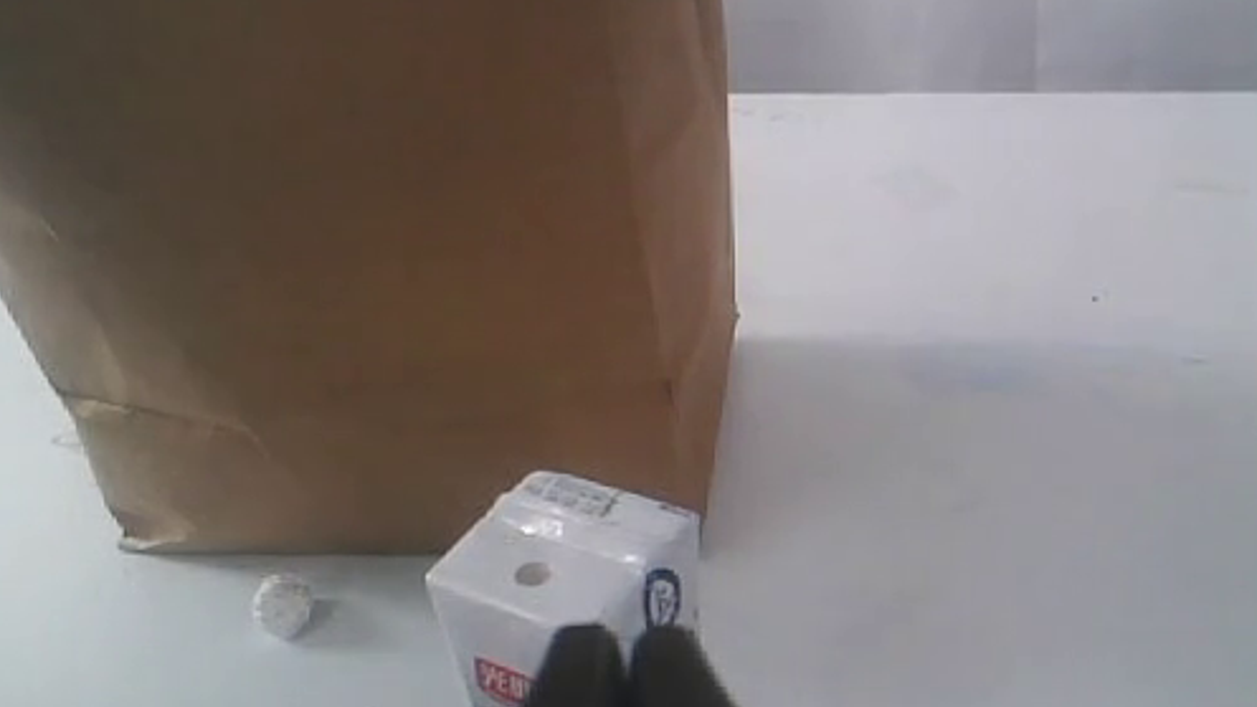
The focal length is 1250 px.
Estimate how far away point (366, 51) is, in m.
0.30
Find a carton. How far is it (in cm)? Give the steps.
Pixel: (556, 581)
Edge pixels: (451, 647), (679, 510)
Apparent size = sqrt((679 - 451)**2 + (647 - 510)**2) = 266 px
Real size ~ 5.8 cm
Depth = focal length * real size / apparent size = 1250 * 5.8 / 266 = 27.3 cm
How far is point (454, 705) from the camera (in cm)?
37.1
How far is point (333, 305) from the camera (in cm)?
36.0
